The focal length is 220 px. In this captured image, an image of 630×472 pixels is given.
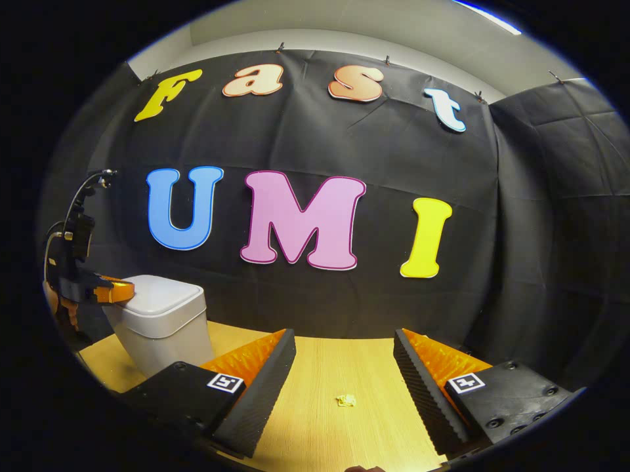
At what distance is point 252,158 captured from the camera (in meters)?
0.638

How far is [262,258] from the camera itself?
26.07 inches

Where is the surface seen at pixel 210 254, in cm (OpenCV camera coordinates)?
(-36.3, 6.7, 66.2)

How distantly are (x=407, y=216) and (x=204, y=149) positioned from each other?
2.536 ft

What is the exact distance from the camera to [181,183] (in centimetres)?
64.5

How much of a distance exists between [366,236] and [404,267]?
0.191 m

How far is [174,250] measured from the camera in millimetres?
660

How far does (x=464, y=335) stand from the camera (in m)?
0.741

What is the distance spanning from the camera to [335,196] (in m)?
0.648

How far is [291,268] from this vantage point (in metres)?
0.671

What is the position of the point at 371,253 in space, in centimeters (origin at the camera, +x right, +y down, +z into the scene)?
(18.3, 6.5, 66.8)

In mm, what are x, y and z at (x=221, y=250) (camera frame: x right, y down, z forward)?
(-318, 54, 662)

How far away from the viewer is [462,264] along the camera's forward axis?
0.683 m

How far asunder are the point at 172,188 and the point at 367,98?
83.3 cm

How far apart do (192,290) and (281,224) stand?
1.144 ft

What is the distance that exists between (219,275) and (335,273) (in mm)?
400

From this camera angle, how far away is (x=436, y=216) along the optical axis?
2.170 feet

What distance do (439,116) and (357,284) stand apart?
883mm
